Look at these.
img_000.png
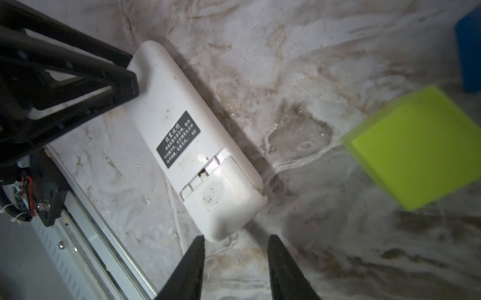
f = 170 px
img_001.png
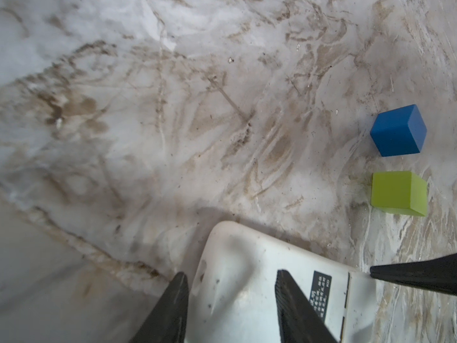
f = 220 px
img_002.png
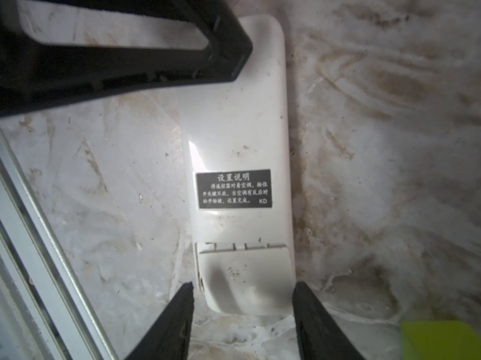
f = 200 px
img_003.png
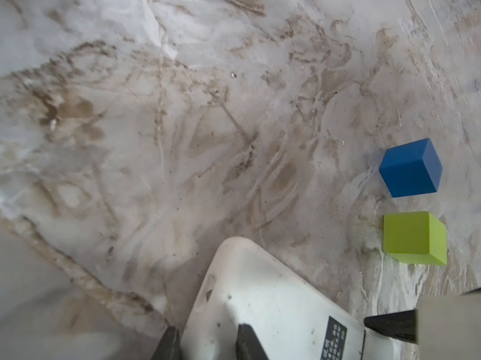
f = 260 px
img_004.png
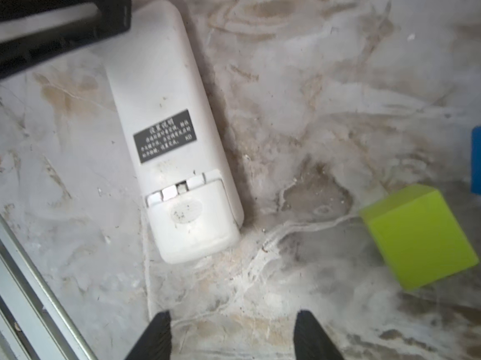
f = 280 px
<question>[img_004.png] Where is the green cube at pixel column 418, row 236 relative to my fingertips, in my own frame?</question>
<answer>Right: 3.0 inches, up: 0.5 inches, forward: 1.0 inches</answer>
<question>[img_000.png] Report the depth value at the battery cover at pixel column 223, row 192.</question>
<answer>Approx. 3.9 inches</answer>
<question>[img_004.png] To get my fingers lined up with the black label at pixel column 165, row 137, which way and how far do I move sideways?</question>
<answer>Left: 1.4 inches</answer>
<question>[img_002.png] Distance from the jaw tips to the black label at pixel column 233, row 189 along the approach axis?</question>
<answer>Approx. 0.9 inches</answer>
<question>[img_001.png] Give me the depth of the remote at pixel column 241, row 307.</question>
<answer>Approx. 4.0 inches</answer>
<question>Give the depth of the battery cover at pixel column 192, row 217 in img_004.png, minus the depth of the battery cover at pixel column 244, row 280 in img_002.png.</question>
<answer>2.0 inches</answer>
